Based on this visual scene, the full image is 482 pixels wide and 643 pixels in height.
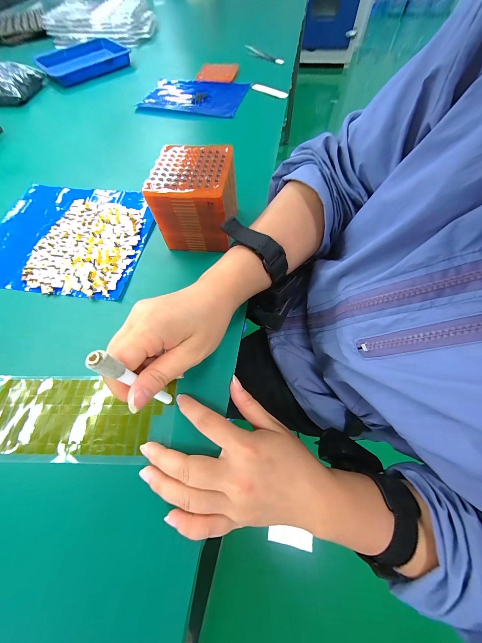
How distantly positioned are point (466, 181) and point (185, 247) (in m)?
0.256

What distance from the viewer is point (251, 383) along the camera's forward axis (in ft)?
1.175

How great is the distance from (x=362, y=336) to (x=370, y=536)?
0.156 m

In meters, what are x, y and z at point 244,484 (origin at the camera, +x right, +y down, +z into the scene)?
(0.002, 0.119, 0.160)

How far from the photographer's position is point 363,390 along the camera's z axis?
208 mm

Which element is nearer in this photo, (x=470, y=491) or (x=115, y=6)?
(x=470, y=491)

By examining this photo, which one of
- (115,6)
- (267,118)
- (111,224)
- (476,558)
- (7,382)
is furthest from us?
(115,6)

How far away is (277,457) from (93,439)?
0.159 metres

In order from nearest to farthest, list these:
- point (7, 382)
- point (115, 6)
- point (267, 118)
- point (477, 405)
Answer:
point (477, 405) < point (7, 382) < point (267, 118) < point (115, 6)

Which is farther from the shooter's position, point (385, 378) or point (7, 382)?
point (7, 382)

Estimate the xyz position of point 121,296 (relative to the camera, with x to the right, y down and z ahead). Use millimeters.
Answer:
(-143, -30, 261)

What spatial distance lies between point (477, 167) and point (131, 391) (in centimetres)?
24.6

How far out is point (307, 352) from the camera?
11.42 inches

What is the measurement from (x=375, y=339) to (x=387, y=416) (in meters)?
0.071

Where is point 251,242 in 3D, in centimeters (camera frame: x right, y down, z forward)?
(0.9, -7.3, 20.1)

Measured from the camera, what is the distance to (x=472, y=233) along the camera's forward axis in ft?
0.462

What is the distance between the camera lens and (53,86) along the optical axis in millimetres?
521

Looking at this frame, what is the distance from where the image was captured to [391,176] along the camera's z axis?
0.173m

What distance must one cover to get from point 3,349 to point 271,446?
29.8 cm

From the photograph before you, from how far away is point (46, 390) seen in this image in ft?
0.705

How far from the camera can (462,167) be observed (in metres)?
0.130

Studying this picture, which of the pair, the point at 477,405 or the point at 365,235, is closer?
the point at 477,405

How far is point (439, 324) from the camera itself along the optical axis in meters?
0.153
